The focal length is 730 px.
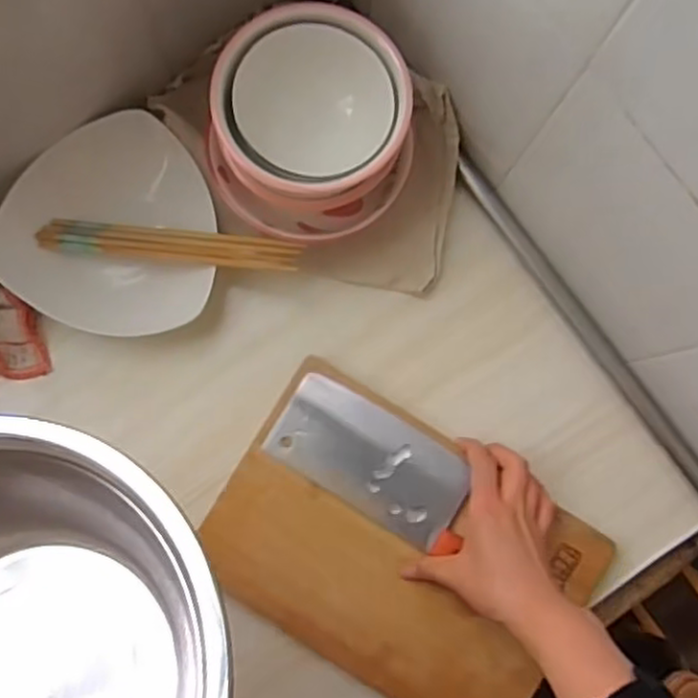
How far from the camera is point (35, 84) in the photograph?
0.602 metres

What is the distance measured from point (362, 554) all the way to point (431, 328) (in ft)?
0.679

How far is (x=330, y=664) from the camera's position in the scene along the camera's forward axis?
620 millimetres

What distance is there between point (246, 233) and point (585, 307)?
0.314 metres

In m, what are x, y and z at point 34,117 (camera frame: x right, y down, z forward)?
(-0.271, -0.199, 0.622)

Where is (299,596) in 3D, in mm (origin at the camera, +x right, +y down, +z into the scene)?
(-42, 208, 607)

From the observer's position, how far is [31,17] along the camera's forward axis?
0.559 m

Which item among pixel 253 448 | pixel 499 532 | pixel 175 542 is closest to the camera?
pixel 175 542

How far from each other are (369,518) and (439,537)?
61 millimetres

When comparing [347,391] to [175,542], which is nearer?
[175,542]

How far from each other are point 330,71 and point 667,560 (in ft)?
1.686

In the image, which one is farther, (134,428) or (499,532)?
(134,428)

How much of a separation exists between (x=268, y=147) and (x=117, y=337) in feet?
0.715

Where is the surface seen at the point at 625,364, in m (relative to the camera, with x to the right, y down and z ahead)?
(0.248, 0.014, 0.655)

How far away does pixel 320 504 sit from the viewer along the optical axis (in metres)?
0.618

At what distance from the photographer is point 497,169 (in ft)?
2.120

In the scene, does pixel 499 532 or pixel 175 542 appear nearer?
pixel 175 542

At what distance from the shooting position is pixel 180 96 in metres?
0.650

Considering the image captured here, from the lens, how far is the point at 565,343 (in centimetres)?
65.2

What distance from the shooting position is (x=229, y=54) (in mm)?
549

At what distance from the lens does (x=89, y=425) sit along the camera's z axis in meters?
0.649

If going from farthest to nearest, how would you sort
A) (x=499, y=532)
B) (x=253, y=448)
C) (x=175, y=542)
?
1. (x=253, y=448)
2. (x=499, y=532)
3. (x=175, y=542)

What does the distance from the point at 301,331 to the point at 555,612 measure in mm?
312
